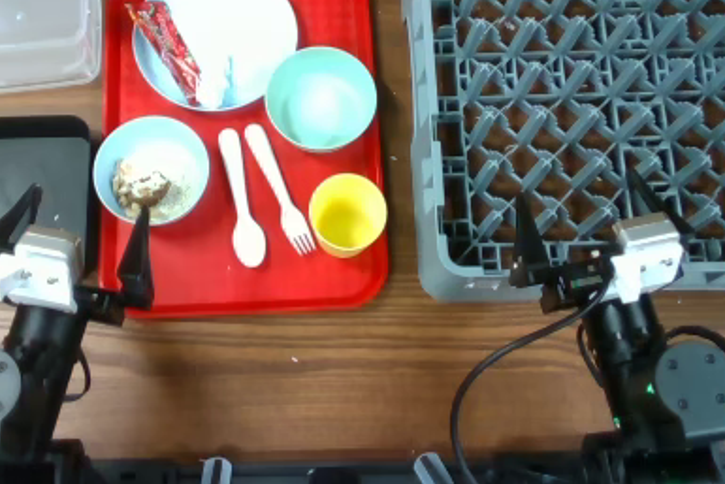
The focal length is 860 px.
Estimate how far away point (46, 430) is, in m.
0.66
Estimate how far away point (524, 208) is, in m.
0.72
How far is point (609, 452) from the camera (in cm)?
65.7
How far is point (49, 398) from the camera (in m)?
0.67
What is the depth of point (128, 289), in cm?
70.4
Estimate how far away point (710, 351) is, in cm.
59.5
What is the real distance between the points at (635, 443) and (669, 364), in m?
0.09
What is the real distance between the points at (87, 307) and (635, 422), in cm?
43.3
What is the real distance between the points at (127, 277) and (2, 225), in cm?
11.8
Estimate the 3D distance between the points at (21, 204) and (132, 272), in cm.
12.1
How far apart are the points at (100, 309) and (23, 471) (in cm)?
13.1
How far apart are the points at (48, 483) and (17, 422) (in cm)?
5.9
